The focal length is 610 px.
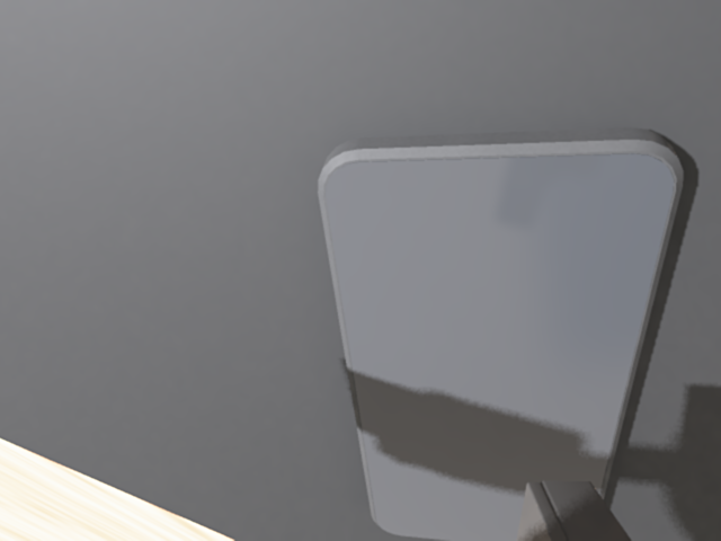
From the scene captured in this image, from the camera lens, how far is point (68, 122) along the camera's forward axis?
133 mm

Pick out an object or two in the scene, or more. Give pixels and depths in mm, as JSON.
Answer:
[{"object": "phone", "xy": [492, 311], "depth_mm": 139}]

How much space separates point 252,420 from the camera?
7.56 inches

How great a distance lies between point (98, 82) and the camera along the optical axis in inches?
4.96

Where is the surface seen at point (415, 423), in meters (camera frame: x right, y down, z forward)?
(0.015, 0.042, 0.168)

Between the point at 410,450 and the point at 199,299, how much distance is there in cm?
7.4

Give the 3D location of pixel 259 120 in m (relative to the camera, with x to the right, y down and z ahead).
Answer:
(-0.021, -0.032, 0.126)

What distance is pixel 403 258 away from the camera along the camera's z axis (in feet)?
0.44

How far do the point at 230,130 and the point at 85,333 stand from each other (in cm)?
8.8

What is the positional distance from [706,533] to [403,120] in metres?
0.17

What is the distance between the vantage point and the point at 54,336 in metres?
0.18

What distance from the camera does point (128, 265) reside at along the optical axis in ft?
0.52

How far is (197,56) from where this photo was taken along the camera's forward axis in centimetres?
12.0

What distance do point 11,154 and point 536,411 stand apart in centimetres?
14.4

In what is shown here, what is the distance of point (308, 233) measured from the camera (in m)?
0.14
